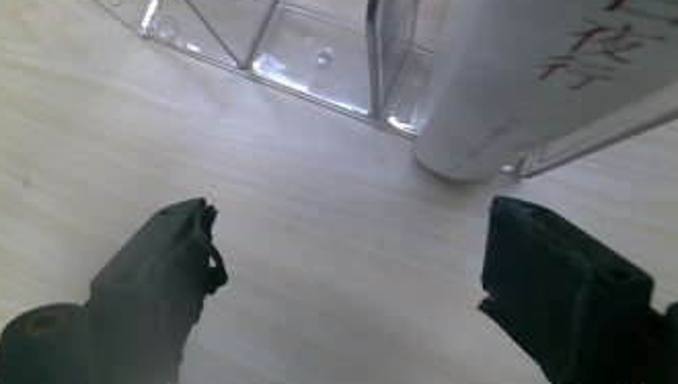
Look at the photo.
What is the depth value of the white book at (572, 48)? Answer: 8.0 centimetres
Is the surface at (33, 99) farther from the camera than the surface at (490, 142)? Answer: Yes
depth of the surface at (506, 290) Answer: 9.4 centimetres
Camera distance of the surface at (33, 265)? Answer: 26.0 centimetres
